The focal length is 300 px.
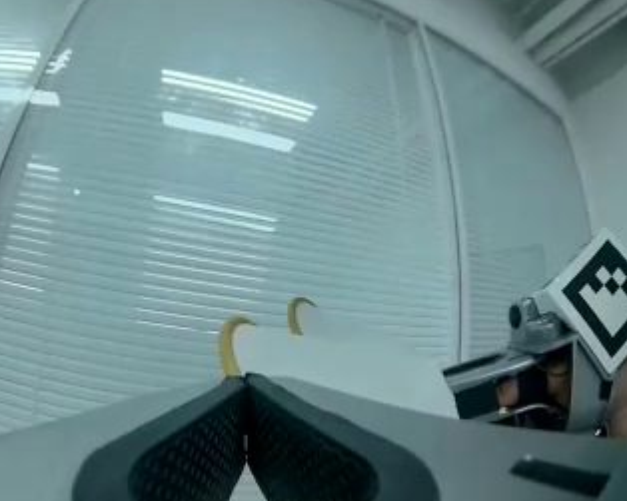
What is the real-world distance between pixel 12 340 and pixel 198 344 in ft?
1.069

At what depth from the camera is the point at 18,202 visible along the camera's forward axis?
1.177ft

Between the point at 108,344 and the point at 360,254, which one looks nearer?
the point at 108,344

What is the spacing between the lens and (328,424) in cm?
7.5

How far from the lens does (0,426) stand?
11.36 inches

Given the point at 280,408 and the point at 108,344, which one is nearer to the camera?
the point at 280,408

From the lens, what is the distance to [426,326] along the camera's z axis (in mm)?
668

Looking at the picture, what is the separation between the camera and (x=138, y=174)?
468 millimetres

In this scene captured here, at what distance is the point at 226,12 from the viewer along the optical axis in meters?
0.624

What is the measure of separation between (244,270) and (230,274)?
1.05 inches

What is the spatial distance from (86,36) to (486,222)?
1.118 meters

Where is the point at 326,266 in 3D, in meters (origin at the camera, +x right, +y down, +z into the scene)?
(0.026, 0.031, 0.593)

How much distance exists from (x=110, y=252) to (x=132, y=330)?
140mm

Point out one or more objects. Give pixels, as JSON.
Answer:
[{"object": "slippers", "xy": [332, 354]}]

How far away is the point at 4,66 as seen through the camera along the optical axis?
35.6 cm

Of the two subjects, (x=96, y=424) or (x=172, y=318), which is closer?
(x=96, y=424)

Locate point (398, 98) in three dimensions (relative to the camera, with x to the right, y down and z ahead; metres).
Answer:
(0.249, -0.412, 0.785)

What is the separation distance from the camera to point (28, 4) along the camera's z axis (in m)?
0.389
